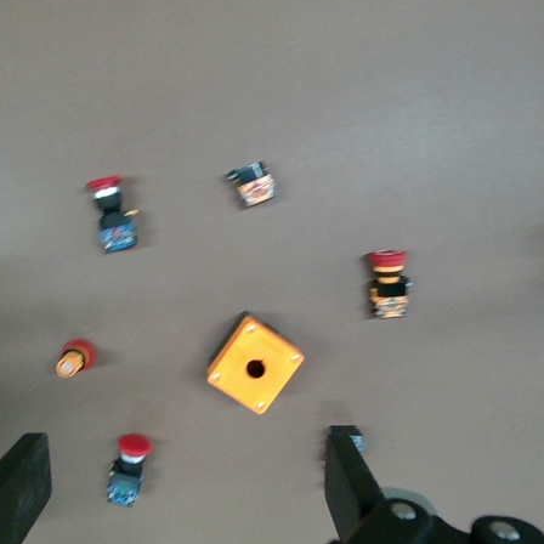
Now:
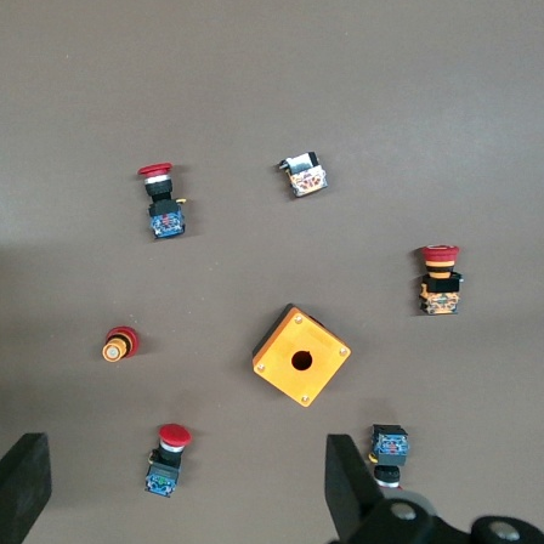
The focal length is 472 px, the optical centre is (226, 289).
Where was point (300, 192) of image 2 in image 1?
[250, 201]
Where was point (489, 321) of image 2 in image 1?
[438, 322]
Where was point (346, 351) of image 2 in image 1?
[299, 358]
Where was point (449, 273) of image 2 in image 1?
[398, 278]
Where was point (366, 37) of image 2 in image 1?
[310, 46]
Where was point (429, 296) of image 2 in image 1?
[379, 301]
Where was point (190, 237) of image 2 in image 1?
[142, 248]
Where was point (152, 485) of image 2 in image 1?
[114, 496]
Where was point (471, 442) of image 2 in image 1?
[424, 439]
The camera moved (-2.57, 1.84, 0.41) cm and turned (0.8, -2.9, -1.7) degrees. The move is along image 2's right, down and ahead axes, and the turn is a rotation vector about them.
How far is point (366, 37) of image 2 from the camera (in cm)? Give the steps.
Same point in image 1: (310, 46)
Lens distortion: small
Without the rotation = (310, 46) rotated by (-0.8, 2.9, 1.7) degrees = (341, 55)
Disparity in x = 341 − 366 = -25 px
Pixels from centre = 341 − 226 = 115 px
Depth = (focal length × move right − pixels from centre × move ahead) / disparity = (472 × (-2.57) − 115 × 0.41) / (-25) = (-1213.04 − 47.15) / (-25) = -1260.19 / (-25) = 50.4 cm
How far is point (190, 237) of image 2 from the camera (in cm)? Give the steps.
Same point in image 1: (142, 248)
Lens distortion: small
Without the rotation = (142, 248) rotated by (-0.8, 2.9, 1.7) degrees = (168, 253)
Disparity in x = 168 − 190 = -22 px
Pixels from centre = 168 − 226 = -58 px
Depth = (focal length × move right − pixels from centre × move ahead) / disparity = (472 × (-2.57) − (-58) × 0.41) / (-22) = (-1213.04 − (-23.78)) / (-22) = -1189.26 / (-22) = 54.1 cm
